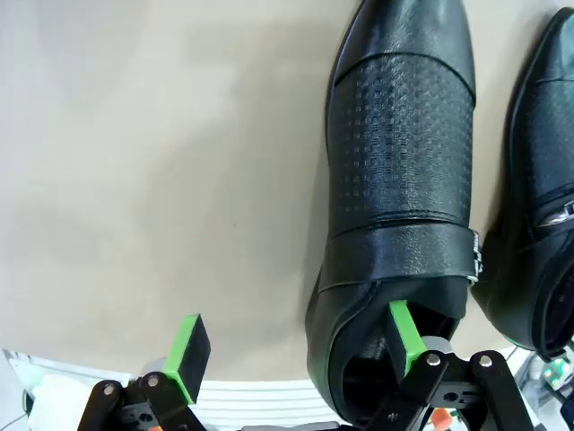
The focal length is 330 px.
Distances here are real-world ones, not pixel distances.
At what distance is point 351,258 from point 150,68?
0.459 ft

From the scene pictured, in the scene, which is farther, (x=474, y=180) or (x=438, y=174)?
(x=474, y=180)

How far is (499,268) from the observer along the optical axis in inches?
8.37

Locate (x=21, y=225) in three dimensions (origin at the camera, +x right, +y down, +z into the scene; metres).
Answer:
(-0.183, 0.004, 0.171)

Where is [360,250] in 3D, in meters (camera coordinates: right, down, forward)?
(0.031, 0.012, 0.135)

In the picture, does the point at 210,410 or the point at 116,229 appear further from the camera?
the point at 210,410

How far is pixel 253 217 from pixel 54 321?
7.38 inches

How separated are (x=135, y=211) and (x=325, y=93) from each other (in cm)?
13.0

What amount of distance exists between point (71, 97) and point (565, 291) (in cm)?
36.0

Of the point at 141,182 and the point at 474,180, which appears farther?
the point at 474,180

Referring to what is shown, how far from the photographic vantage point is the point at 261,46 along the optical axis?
154 millimetres

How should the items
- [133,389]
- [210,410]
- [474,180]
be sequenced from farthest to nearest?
[210,410] → [474,180] → [133,389]

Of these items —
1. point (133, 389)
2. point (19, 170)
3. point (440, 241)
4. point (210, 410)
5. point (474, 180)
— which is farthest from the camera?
point (210, 410)

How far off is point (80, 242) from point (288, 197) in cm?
14.0

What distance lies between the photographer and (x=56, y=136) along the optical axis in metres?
0.154

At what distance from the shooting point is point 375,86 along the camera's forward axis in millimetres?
137

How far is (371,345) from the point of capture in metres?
0.137

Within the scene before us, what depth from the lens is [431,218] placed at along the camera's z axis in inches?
5.11

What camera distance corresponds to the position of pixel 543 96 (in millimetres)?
162

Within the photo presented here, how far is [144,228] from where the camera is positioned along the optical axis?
0.188m

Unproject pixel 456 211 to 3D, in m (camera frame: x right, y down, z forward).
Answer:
(0.076, -0.004, 0.135)

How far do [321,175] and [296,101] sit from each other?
0.046 metres

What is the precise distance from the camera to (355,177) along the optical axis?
143 millimetres
